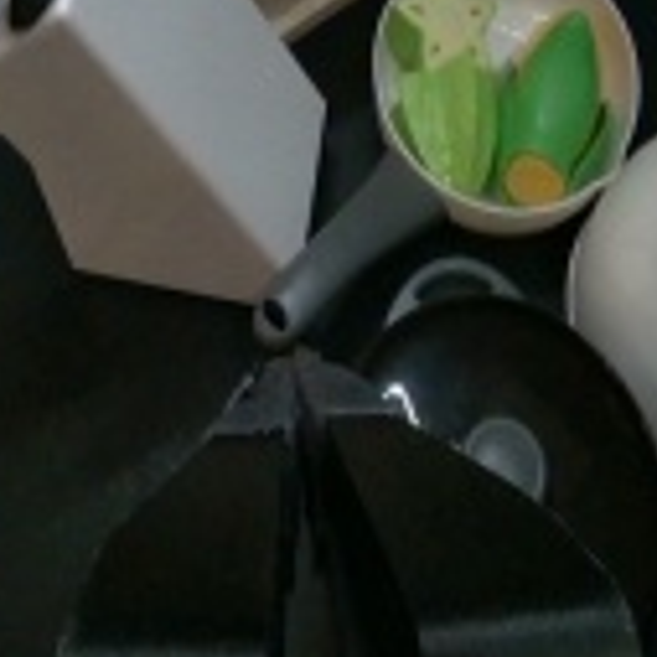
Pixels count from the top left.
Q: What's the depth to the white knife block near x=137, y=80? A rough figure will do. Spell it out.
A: Twenty-seven centimetres
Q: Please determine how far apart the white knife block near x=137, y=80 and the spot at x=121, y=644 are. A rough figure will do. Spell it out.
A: Twenty-two centimetres
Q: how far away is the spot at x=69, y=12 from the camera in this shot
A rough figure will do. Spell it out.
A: Twenty-five centimetres
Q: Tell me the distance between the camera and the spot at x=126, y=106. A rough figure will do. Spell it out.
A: Twenty-eight centimetres
